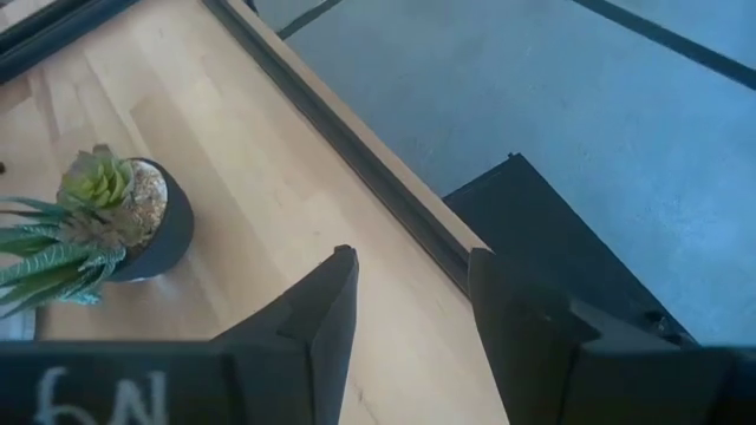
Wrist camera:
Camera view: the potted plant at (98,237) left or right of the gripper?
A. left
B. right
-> A
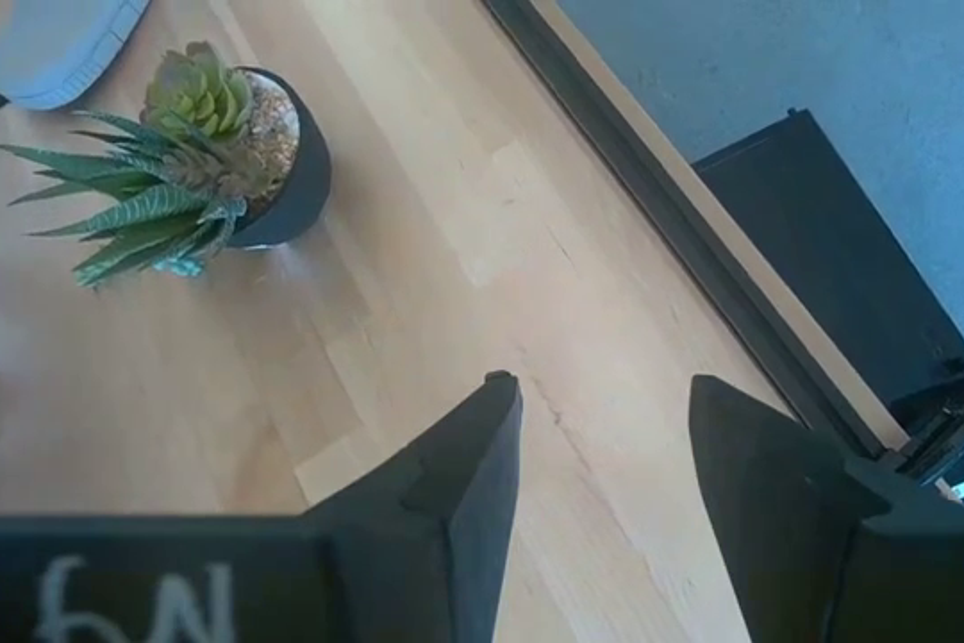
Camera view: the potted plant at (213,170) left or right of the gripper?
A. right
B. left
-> B
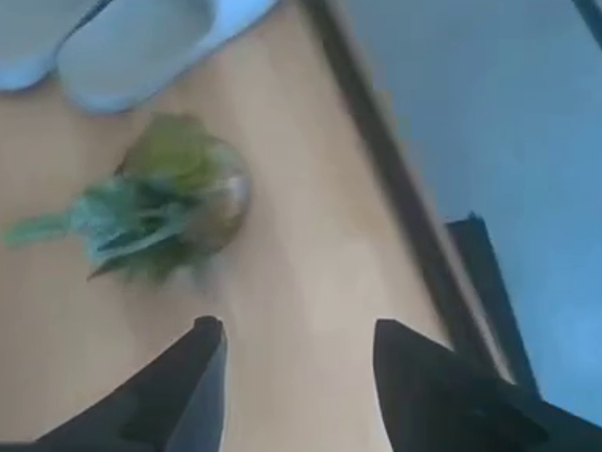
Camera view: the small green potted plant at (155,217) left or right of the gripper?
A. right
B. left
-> B
